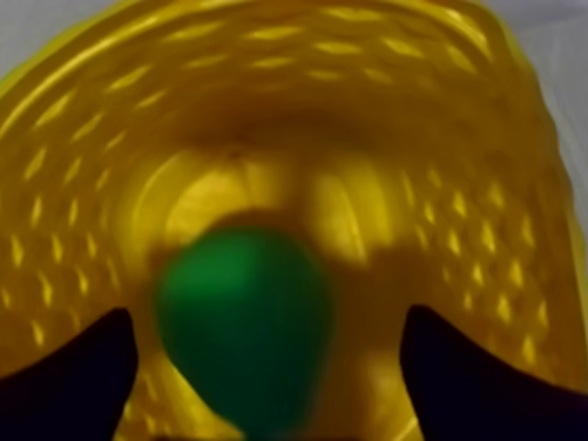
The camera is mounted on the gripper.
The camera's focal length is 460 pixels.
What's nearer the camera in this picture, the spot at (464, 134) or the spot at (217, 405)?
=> the spot at (464, 134)
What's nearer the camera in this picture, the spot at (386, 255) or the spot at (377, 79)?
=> the spot at (377, 79)
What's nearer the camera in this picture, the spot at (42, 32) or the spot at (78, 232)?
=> the spot at (78, 232)
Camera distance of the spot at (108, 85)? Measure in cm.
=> roughly 13.8 cm
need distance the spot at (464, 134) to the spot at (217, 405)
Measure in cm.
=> roughly 15.4 cm
